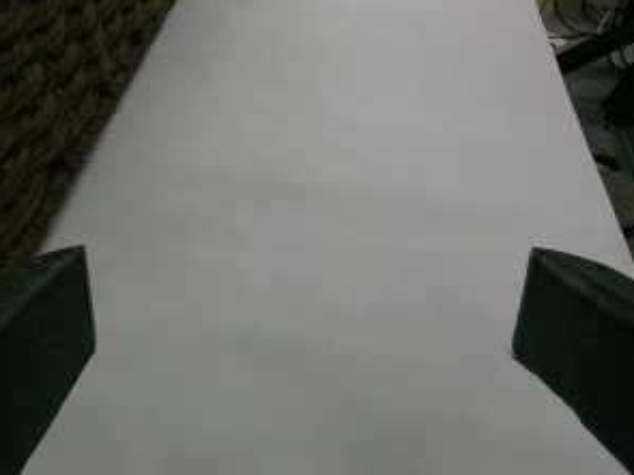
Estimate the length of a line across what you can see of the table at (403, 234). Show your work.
Physical size ≈ 20.4 cm
Opposite edges: (50, 234), (620, 234)
Size in the image = 620 − 50 = 570 px
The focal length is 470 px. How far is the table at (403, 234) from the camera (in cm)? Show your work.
Distance from the camera = focal length × physical size / size in the image = 470 × 20.4 / 570 = 16.8 cm
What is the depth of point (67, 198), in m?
0.17
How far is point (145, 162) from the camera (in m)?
0.18
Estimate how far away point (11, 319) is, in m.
0.07
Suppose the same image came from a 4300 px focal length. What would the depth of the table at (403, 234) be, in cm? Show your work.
Distance from the camera = focal length × physical size / size in the image = 4300 × 20.4 / 570 = 153.9 cm
